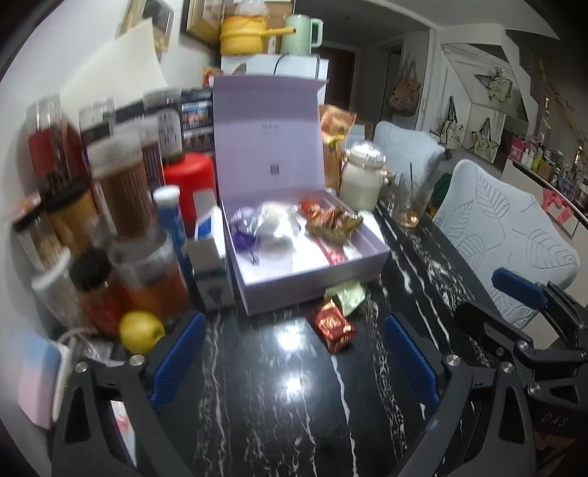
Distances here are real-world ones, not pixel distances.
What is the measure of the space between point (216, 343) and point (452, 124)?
92.59 inches

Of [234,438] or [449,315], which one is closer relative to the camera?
[234,438]

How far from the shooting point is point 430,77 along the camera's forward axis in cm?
124.4

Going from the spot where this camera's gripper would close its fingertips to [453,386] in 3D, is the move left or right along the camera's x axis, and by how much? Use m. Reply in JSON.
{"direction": "right", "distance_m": 0.051}

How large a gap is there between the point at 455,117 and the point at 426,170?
1739 millimetres

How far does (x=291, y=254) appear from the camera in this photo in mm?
375

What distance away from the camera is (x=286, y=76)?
33.3 centimetres

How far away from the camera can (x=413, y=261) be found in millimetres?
391

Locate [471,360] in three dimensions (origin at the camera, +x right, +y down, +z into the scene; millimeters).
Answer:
(264, 167, 223)

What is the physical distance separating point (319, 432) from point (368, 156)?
18.20 inches

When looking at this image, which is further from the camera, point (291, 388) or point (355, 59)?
point (355, 59)

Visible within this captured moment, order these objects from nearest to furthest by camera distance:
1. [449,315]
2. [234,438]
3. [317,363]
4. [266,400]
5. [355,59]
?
[234,438]
[266,400]
[317,363]
[449,315]
[355,59]

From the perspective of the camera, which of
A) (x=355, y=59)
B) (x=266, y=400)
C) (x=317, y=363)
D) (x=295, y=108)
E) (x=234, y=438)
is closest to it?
(x=234, y=438)

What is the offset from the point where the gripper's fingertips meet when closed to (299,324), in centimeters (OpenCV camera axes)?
(0.9, 6.2, 14.6)

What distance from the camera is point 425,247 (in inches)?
16.92

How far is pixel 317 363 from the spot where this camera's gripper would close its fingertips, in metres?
0.146

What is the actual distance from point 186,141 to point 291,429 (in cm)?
44.4

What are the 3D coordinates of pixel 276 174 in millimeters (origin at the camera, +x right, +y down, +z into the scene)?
(-32, -144, 423)

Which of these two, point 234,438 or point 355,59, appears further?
point 355,59

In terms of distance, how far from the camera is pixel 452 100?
1360 mm

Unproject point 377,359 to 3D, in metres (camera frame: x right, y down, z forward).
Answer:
(0.104, 0.137, 0.239)

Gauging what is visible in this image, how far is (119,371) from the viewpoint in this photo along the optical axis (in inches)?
2.16

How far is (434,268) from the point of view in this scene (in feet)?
1.245

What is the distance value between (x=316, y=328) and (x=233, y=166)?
0.312 meters

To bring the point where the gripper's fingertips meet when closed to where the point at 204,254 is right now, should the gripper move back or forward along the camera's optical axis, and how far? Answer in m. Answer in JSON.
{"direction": "forward", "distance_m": 0.092}

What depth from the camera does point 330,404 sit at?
7.69 inches

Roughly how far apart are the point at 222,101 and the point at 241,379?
448mm
